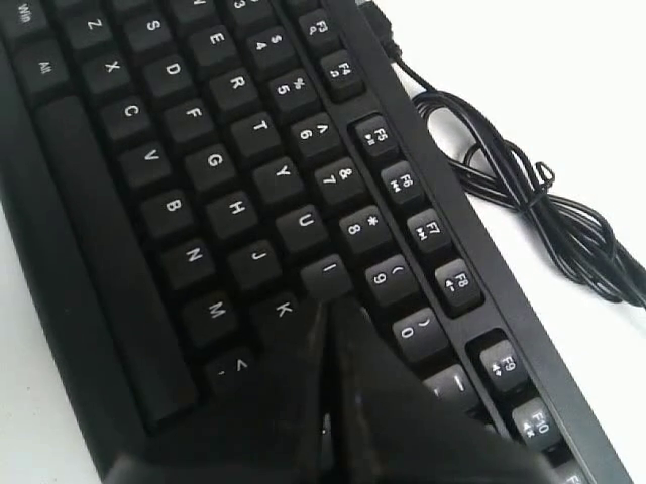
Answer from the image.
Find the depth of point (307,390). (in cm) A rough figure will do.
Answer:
7cm
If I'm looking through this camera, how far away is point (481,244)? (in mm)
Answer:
167mm
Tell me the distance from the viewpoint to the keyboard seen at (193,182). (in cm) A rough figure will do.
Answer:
17cm
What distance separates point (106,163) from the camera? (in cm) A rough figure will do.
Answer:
17cm
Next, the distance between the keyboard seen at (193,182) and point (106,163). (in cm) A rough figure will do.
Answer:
3cm
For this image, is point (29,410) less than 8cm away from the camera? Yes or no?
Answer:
No
